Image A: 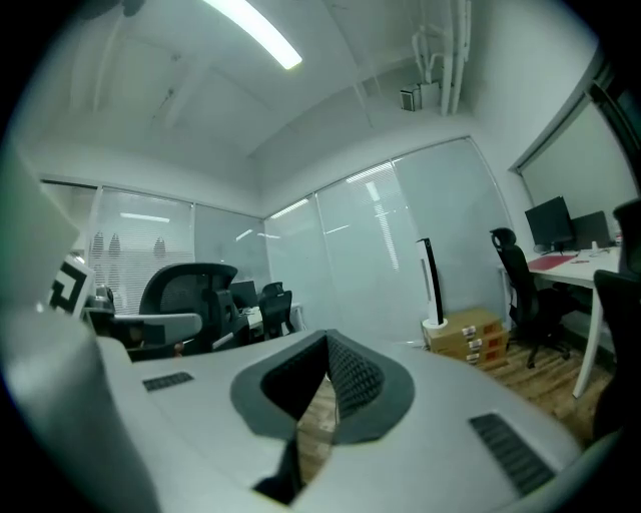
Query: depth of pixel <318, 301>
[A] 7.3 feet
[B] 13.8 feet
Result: A
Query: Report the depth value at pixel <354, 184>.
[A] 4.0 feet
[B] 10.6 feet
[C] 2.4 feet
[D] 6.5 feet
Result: D
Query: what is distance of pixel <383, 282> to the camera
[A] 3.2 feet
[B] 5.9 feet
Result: B
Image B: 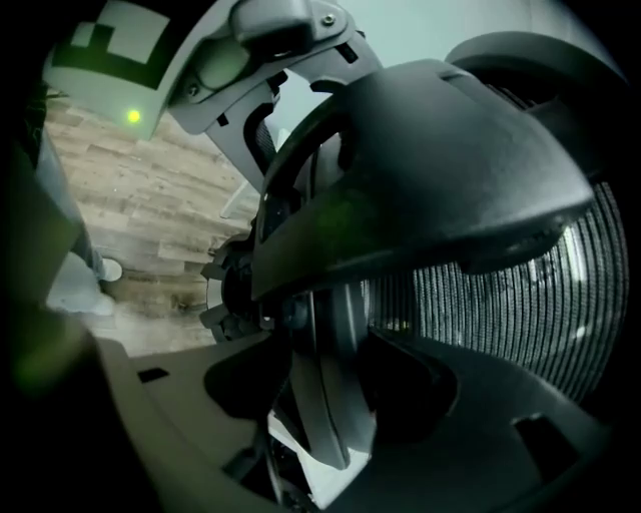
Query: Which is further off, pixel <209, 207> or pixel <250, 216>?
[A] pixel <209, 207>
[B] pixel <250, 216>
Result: B
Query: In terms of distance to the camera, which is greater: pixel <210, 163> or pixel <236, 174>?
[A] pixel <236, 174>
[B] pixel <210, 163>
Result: A
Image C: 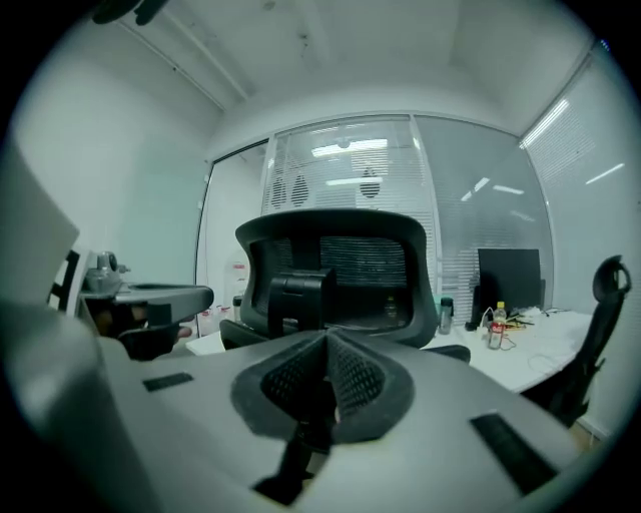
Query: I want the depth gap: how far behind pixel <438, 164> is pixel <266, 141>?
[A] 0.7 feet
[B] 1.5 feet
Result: B
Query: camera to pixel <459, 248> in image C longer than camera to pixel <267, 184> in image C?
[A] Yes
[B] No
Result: B
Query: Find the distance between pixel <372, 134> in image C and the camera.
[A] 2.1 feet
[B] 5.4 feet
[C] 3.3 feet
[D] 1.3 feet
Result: C
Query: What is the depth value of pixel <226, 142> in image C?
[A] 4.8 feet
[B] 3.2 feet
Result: A
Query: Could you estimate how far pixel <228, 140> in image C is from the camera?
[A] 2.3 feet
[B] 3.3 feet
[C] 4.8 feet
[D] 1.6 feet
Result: C
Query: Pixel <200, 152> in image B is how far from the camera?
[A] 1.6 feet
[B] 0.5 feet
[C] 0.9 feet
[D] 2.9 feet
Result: D
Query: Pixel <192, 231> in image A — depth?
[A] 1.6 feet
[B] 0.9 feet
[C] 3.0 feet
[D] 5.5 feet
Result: D
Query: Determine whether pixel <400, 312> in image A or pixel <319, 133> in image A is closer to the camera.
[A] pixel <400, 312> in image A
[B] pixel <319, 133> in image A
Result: A
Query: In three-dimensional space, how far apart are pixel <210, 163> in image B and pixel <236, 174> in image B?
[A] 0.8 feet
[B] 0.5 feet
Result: A
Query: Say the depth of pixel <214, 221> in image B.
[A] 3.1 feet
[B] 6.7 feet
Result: A
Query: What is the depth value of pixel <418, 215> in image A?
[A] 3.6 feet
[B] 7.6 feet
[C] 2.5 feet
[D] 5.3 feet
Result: D
